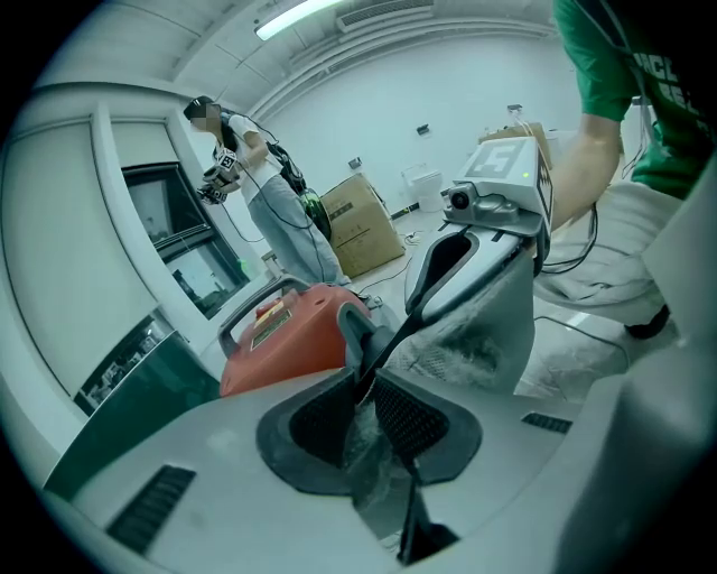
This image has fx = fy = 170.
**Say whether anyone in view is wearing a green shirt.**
Yes, someone is.

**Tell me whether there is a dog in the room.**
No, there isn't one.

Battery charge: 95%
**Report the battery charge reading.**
95%

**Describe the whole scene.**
A wide fisheye view shows a bright white room with two people, one standing by the windows at left and one partly visible at right. A red-orange object with a handle sits near a hand-held gripper with a white box mounted on it, and black-padded gripper jaws fill the foreground. Brown cardboard boxes are near the back wall.

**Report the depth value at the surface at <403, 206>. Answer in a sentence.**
Along the camera's viewing axis, the surface at <403, 206> is 2.46 m out.

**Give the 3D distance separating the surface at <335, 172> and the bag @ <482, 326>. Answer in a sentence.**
The 3D distance between the surface at <335, 172> and the bag @ <482, 326> comes to 2.80 m.

